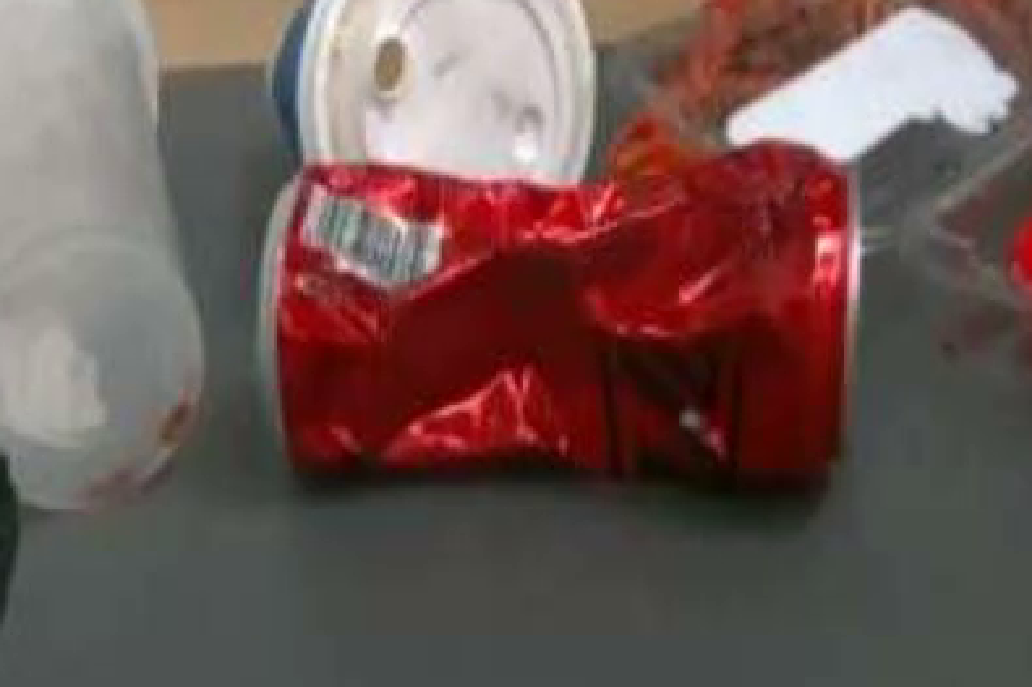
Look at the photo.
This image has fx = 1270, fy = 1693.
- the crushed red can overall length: 129 millimetres
